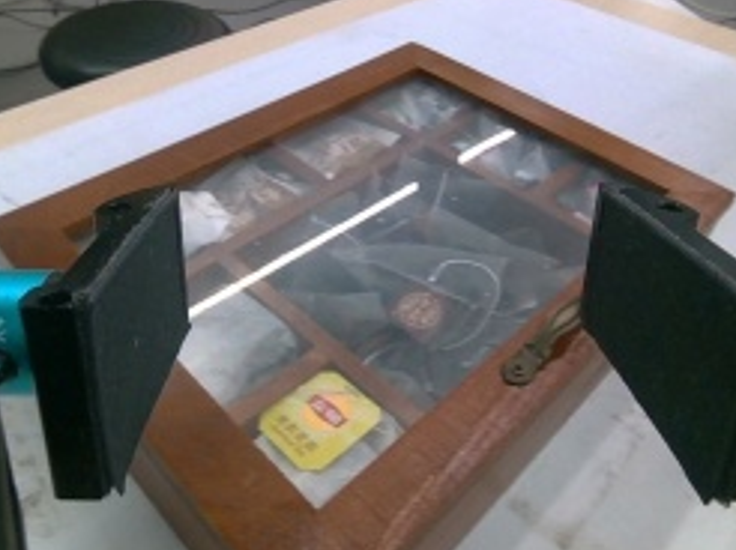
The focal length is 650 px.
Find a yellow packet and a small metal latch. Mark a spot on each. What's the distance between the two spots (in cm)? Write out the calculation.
Yellow packet: at (318, 422), depth ≈ 20.2 cm
Small metal latch: at (525, 363), depth ≈ 21.3 cm
Gap in the image plane ≈ 7.0 cm
Depth gap = 21.3 − 20.2 = 1.1 cm
Straight-line distance = √(gap in the image plane² + depth gap²) = √(7.0² + 1.1²) = 7.1 cm
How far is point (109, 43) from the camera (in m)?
1.04
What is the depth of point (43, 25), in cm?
213.1
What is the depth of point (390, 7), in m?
0.64
